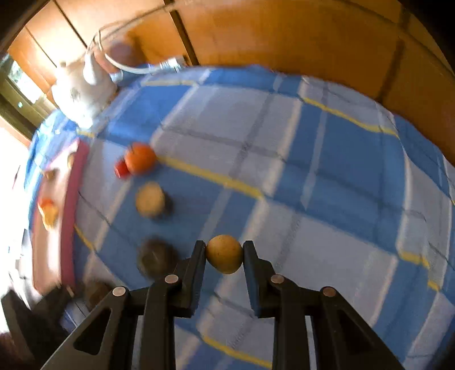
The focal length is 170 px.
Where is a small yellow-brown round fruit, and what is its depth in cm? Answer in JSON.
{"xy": [224, 253], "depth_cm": 10.5}
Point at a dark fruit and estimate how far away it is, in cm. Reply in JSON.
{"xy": [155, 258], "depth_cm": 15.0}
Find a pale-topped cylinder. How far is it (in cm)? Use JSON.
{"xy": [151, 201], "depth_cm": 16.9}
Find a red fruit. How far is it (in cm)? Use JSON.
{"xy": [121, 168], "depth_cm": 20.1}
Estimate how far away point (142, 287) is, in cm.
16.3
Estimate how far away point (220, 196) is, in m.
0.182
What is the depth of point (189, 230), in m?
0.177
